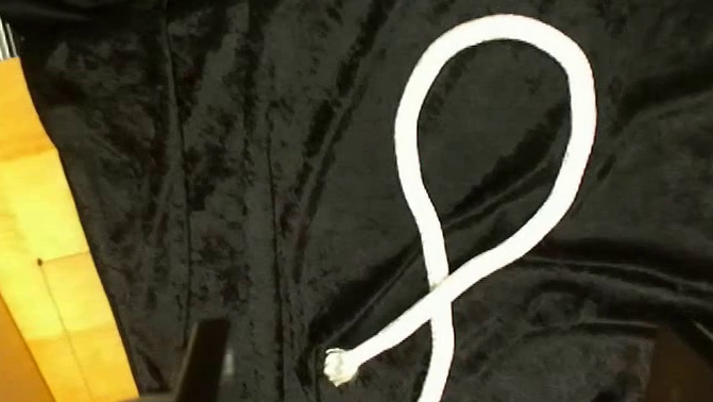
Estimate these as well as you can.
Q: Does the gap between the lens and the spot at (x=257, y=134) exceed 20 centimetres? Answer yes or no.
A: yes
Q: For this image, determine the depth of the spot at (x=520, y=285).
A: about 52.0 centimetres
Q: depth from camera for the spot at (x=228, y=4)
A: about 51.0 centimetres
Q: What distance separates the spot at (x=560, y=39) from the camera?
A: about 48.4 centimetres
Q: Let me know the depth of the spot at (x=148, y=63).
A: about 51.9 centimetres
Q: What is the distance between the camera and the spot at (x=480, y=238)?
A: about 51.7 centimetres
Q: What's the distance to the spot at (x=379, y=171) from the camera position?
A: about 51.7 centimetres
